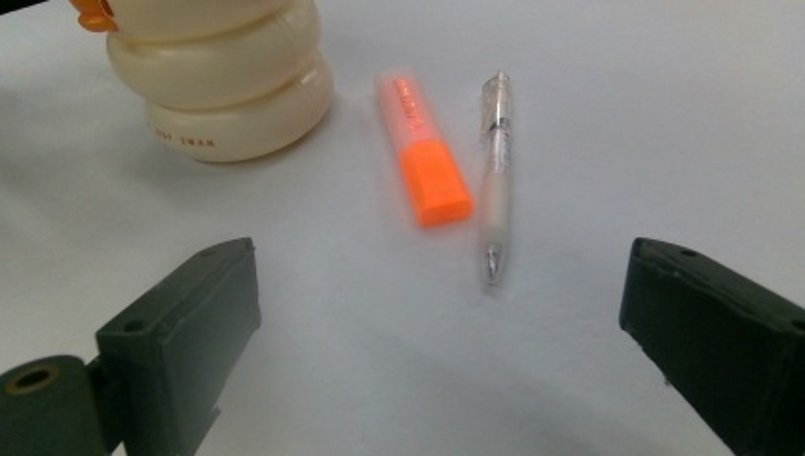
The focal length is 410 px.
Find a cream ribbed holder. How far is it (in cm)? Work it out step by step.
Position in the image: (224, 67)
Edge pixels: (122, 80), (333, 80)
Span in the image = 333 − 122 = 211 px
Real span ≈ 9.9 cm
Distance = focal length × real span ÷ span in the image = 410 × 9.9 ÷ 211 = 19.2 cm
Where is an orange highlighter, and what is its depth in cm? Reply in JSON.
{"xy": [433, 181], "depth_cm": 17.5}
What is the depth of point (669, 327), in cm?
7.8
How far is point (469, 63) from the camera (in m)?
0.265
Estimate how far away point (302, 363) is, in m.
0.140
